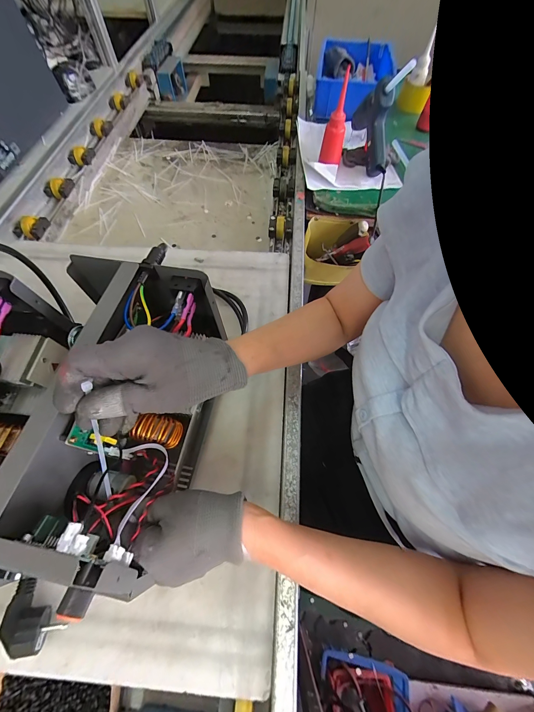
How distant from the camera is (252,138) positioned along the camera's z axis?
1055mm

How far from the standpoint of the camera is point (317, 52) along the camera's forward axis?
1228 millimetres

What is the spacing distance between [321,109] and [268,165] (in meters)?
0.191

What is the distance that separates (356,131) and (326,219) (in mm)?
290

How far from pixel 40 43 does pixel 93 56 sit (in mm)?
307

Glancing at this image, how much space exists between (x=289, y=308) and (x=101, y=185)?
0.703 metres

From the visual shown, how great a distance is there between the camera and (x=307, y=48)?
1.195m

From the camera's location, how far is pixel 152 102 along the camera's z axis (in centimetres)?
107.7

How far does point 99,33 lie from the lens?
3.059 ft

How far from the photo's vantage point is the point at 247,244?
679 millimetres

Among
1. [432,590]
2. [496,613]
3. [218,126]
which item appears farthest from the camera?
[218,126]

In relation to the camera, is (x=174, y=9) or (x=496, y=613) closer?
(x=496, y=613)

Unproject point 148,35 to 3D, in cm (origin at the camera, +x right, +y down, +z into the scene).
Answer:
(-46.6, -126.6, 110.7)

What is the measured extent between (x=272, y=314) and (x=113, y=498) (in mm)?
330

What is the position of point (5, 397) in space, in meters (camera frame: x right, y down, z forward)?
(-0.319, 0.051, 0.343)

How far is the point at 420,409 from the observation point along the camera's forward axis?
23.2 cm

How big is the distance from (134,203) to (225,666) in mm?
917

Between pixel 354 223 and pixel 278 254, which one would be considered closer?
pixel 278 254

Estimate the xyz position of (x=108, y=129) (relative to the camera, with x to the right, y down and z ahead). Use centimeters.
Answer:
(-48.1, -68.5, 84.9)

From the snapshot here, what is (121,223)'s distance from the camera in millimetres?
713

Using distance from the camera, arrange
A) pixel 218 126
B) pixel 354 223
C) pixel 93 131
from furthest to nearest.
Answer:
pixel 218 126, pixel 93 131, pixel 354 223

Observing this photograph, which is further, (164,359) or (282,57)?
(282,57)

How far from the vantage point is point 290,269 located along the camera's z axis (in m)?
0.525
